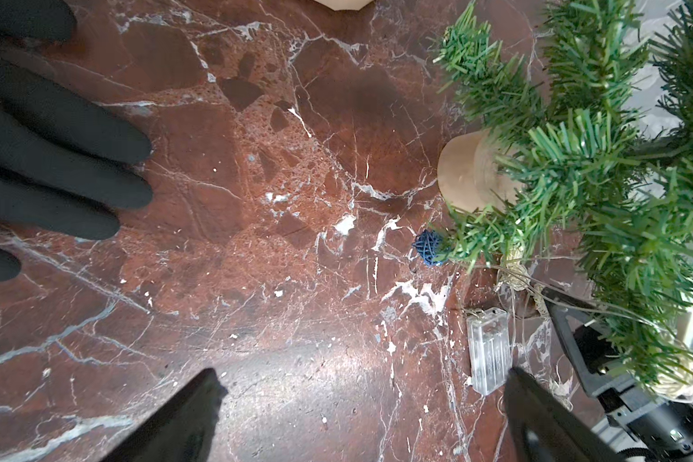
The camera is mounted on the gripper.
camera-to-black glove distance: 15.8 cm.
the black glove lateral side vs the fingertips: Left.
